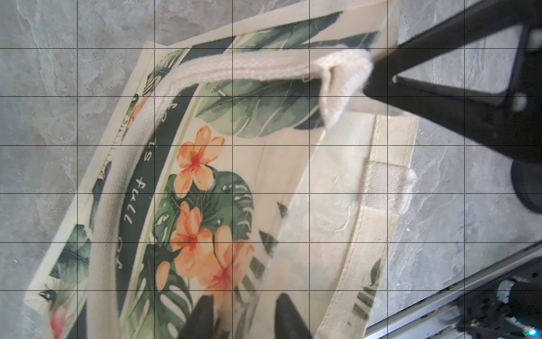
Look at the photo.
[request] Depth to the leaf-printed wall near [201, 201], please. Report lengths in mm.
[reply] 119
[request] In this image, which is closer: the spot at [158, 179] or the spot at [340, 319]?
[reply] spot at [158, 179]
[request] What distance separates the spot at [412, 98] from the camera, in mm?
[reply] 127
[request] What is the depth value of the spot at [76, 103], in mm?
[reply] 299
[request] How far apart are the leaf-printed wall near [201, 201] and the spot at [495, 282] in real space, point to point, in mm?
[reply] 524
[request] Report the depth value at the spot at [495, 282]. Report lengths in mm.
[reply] 430
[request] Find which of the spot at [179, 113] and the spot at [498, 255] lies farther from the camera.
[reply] spot at [498, 255]
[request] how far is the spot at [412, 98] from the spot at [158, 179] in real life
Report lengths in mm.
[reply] 147
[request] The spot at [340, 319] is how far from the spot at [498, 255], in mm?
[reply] 402
